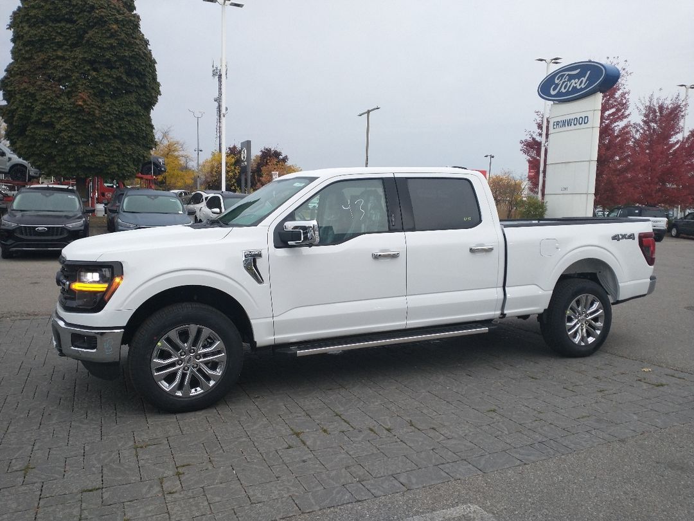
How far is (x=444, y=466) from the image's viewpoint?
3805mm

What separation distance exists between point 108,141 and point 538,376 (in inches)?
827

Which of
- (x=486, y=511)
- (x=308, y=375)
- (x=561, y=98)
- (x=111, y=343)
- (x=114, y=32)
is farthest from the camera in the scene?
(x=114, y=32)

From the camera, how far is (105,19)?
22266 millimetres

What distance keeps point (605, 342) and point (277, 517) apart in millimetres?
5430

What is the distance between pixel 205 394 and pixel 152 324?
2.29 feet

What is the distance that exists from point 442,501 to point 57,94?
2288 cm

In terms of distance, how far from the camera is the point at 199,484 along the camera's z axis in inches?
139

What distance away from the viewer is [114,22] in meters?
22.4

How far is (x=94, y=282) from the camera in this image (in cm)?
449

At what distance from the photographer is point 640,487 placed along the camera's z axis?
353 cm

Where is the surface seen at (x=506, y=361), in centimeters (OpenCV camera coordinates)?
(170, 107, 640)

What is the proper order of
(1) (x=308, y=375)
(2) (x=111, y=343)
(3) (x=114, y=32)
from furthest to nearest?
(3) (x=114, y=32), (1) (x=308, y=375), (2) (x=111, y=343)

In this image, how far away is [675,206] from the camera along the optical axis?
35.7m

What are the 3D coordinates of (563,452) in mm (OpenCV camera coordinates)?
(1455, 1286, 4023)

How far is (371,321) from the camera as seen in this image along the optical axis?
532 cm

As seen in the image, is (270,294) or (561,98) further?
(561,98)

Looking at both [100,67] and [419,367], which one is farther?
[100,67]

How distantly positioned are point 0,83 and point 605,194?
2695cm

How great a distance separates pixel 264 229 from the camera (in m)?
4.99

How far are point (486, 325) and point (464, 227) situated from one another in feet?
3.24

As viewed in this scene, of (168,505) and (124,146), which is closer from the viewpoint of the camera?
(168,505)

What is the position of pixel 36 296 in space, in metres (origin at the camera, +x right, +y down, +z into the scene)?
(-5.00, 0.58, 9.66)
